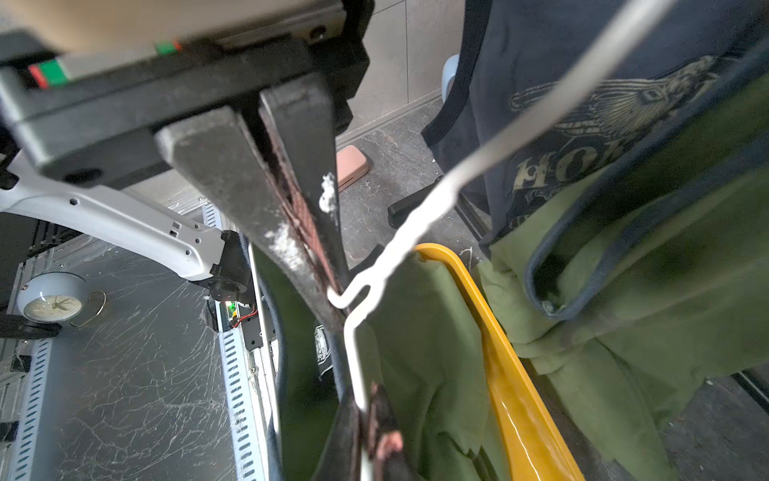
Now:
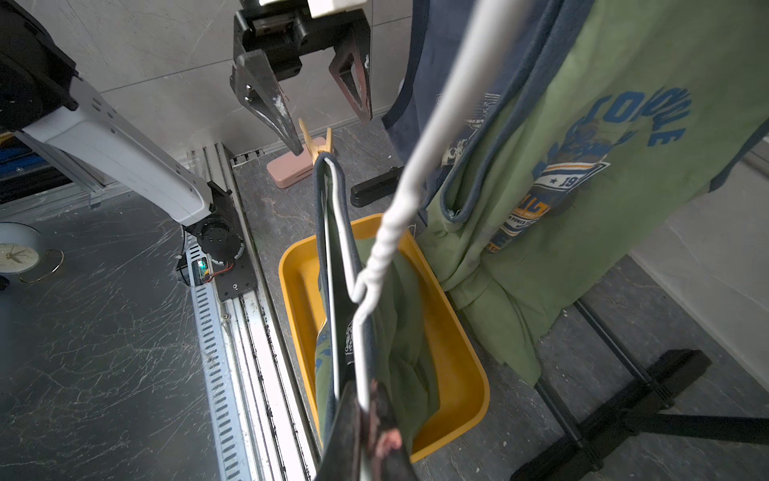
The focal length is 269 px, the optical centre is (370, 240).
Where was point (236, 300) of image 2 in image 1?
[263, 349]
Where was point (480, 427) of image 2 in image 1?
out of view
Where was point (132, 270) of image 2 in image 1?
[164, 313]
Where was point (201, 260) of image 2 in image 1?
[228, 301]
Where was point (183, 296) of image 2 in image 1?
[211, 344]
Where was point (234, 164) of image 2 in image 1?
hidden
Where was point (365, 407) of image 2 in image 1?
on the gripper
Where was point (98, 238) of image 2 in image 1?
[135, 277]
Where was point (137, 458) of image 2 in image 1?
out of view
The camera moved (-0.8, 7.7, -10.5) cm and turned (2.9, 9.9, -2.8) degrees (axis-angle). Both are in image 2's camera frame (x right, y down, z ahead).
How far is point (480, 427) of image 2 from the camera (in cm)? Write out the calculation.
Match in image 1: out of view, so can't triangulate
Estimated depth ≈ 42.6 cm
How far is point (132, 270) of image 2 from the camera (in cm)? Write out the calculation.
Match in image 1: (164, 313)
Lens distortion: small
With the camera's turn undone = (164, 313) rotated by (-2.9, -9.9, 2.8) degrees = (69, 329)
Shift in x = 69 - 132 = -63 px
Pixels from centre = 69 - 370 = -301 px
Depth = (focal length * move right - pixels from centre * move ahead) / shift = (269 * (-0.8) - (-301) * (-10.5)) / (-63) = (-215.2 - 3160.5) / (-63) = -3375.7 / (-63) = 53.6 cm
